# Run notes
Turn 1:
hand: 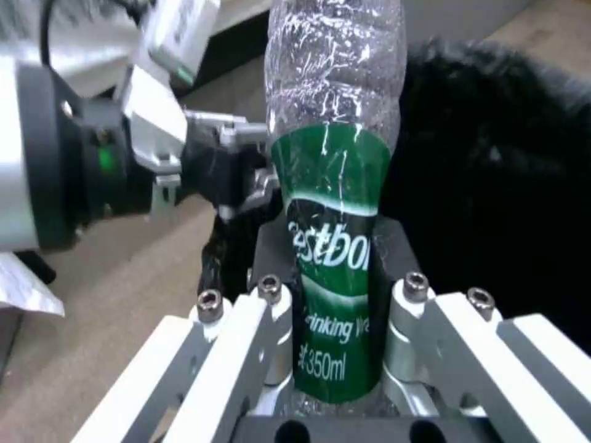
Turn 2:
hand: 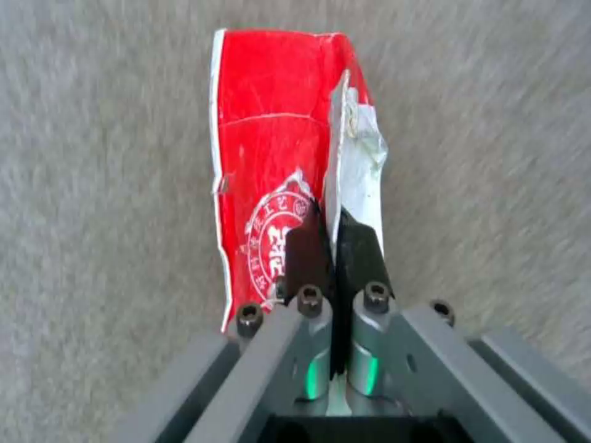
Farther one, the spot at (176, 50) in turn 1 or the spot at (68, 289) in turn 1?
spot at (68, 289) in turn 1
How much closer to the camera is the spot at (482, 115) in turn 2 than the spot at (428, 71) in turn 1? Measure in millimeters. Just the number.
34
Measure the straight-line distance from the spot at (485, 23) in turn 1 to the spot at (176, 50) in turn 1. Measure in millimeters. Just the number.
1063
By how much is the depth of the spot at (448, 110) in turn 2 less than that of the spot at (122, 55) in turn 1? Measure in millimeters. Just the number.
293
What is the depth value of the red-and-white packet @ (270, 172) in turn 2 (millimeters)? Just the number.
155
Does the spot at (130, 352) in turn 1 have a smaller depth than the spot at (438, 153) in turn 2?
no
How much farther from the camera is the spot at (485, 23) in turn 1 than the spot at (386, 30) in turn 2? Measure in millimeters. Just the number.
739
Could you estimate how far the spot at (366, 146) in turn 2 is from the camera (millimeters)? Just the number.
151
